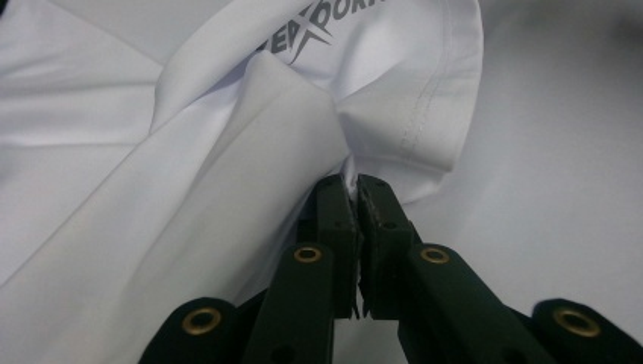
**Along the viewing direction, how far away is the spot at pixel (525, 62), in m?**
0.156 m

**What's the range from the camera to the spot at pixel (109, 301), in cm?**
9.2 cm

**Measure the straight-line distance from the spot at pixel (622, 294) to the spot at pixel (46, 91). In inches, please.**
9.5 in

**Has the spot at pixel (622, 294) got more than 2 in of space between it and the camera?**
yep

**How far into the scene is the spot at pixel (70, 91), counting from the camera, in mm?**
150 mm

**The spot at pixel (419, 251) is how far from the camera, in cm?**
7.2 cm

